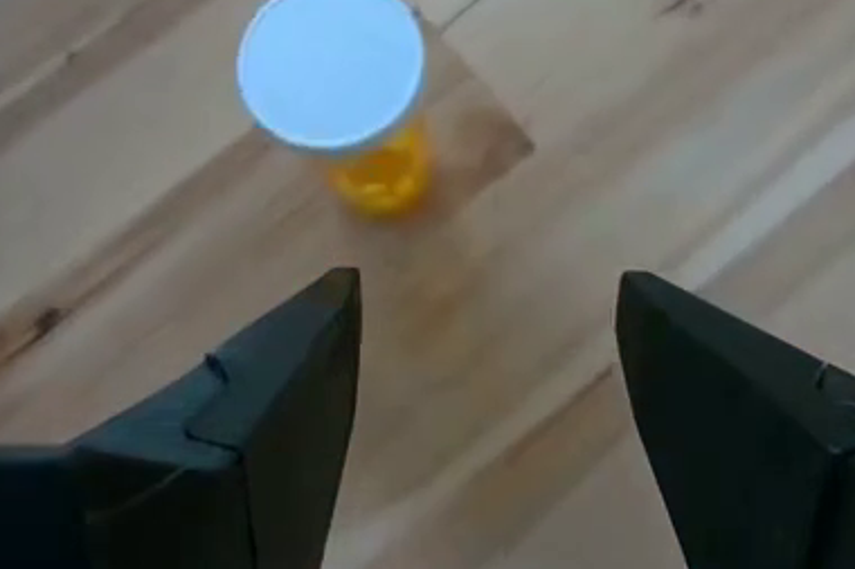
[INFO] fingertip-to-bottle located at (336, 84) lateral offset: 24 millimeters left
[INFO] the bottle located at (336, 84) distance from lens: 98 millimeters
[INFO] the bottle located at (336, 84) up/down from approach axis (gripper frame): 34 millimeters up
